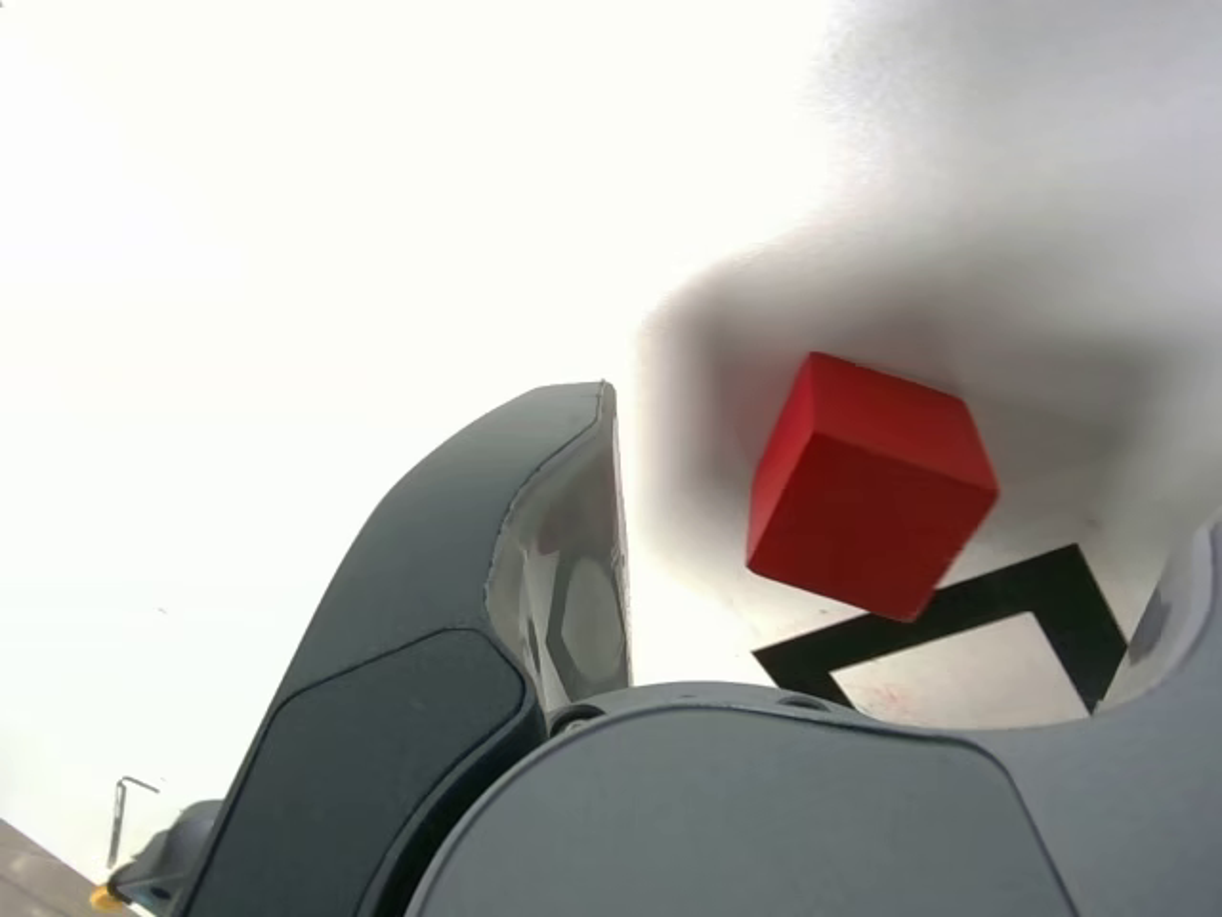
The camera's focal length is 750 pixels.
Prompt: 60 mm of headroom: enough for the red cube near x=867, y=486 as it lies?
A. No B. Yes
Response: B

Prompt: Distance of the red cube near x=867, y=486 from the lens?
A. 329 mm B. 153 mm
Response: B

